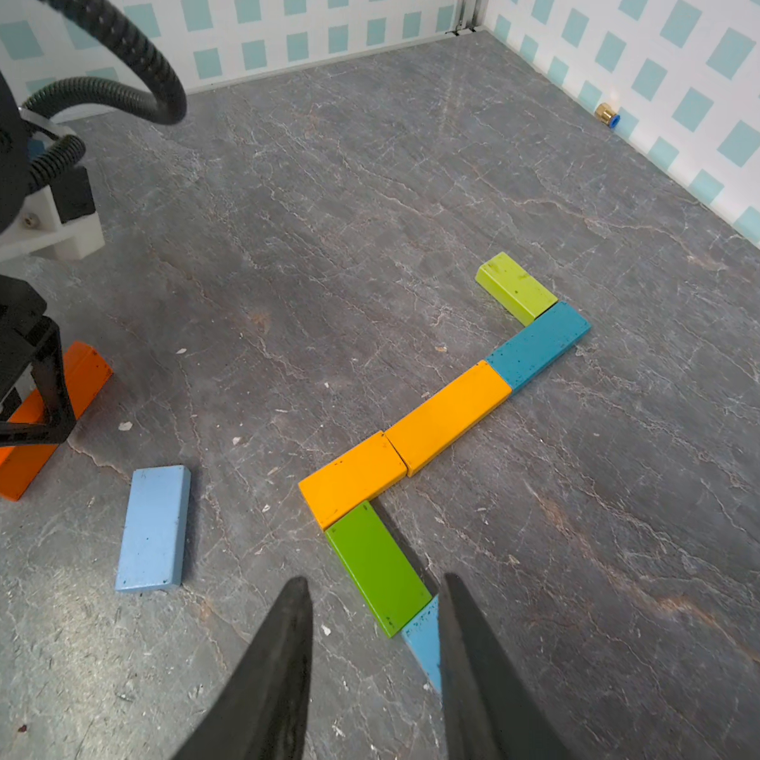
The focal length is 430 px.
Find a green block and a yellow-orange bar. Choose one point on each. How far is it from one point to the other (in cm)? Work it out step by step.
Green block: pixel (393, 589), depth ≈ 22.7 cm
Yellow-orange bar: pixel (460, 405), depth ≈ 28.4 cm
Gap in the image plane ≈ 10.0 cm
Depth gap = 28.4 - 22.7 = 5.7 cm
Distance = √(gap in the image plane² + depth gap²) = √(10.0² + 5.7²) = 11.5 cm
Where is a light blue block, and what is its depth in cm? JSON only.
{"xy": [422, 639], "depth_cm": 21.7}
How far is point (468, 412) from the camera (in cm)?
28.2
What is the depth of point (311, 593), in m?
0.237
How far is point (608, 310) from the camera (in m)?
0.353
